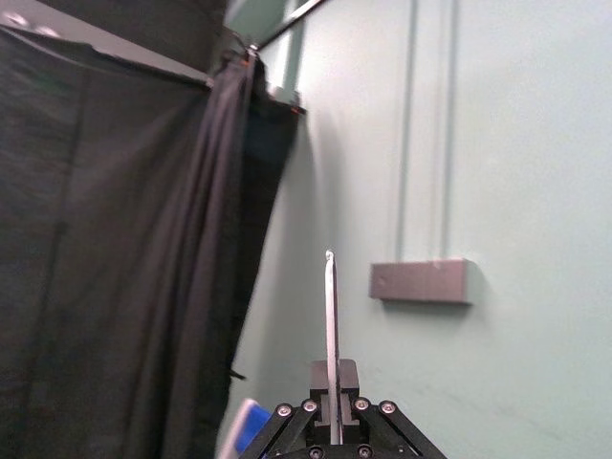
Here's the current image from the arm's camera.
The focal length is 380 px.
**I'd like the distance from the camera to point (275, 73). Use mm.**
roughly 1808 mm

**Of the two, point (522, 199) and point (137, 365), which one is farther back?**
point (137, 365)

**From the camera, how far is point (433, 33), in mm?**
roughly 994 mm

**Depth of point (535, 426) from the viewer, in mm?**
roughly 616 mm

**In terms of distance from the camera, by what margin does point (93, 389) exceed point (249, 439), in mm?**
roughly 488 mm

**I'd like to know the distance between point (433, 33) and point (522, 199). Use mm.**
roughly 551 mm

